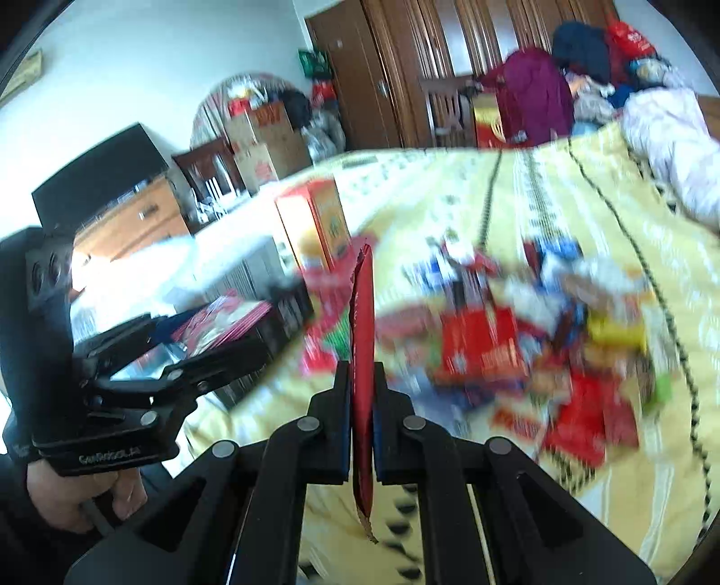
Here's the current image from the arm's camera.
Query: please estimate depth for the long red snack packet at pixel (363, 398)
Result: About 90 mm
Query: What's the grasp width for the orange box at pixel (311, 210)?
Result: About 99 mm
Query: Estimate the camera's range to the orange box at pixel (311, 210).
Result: About 384 mm
